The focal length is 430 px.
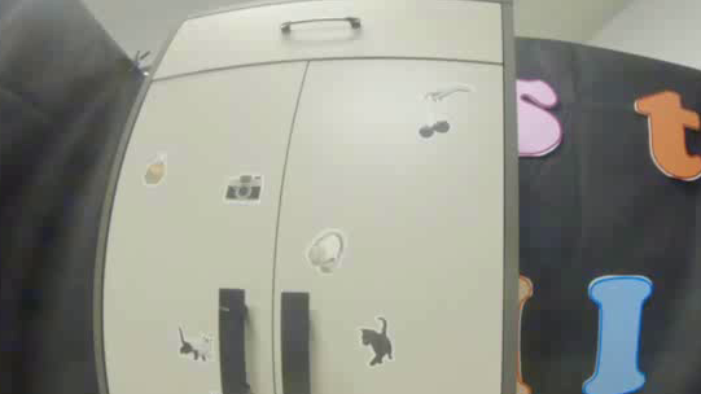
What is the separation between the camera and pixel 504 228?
16.81 inches

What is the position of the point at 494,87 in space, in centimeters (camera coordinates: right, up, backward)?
(16.6, 16.2, -48.2)

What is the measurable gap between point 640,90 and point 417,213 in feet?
2.718

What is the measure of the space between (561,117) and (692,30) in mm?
1193

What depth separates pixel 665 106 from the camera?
0.811 m

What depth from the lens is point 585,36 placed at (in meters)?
2.324

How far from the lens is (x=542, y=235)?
2.555 feet

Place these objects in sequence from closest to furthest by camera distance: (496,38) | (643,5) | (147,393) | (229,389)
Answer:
1. (229,389)
2. (147,393)
3. (496,38)
4. (643,5)

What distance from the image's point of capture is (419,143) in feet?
1.541

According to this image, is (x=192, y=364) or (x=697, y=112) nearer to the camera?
(x=192, y=364)

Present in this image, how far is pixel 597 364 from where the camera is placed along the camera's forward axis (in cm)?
68.8

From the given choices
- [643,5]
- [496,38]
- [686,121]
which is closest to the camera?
[496,38]

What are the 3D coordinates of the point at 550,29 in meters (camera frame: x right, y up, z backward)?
(1.171, 1.341, -2.330)

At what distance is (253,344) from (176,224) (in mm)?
185

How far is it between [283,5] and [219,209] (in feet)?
1.176

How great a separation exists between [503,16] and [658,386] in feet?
3.035

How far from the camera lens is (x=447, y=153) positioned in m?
0.462

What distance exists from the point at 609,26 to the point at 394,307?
2608 mm

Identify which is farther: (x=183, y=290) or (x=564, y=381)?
(x=564, y=381)

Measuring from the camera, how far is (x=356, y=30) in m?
0.536

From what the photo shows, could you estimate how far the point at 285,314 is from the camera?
396 millimetres

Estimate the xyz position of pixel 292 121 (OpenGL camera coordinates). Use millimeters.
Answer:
(-75, 106, -500)

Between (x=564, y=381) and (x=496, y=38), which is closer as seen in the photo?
(x=496, y=38)
